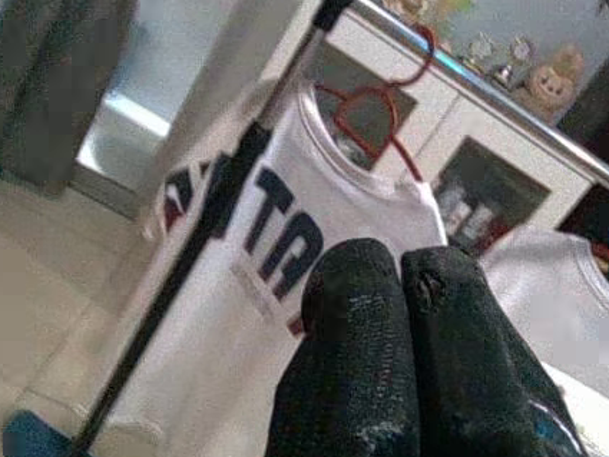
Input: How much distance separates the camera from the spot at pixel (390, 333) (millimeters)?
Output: ~69 millimeters
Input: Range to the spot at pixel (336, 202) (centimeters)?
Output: ~63.9 centimeters
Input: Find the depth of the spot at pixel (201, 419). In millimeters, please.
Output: ~746 millimeters
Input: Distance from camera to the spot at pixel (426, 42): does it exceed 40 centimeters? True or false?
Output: true
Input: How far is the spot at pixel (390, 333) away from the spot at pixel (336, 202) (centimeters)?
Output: ~57.2 centimeters
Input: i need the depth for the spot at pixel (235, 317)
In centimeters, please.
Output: ~72.3 centimeters
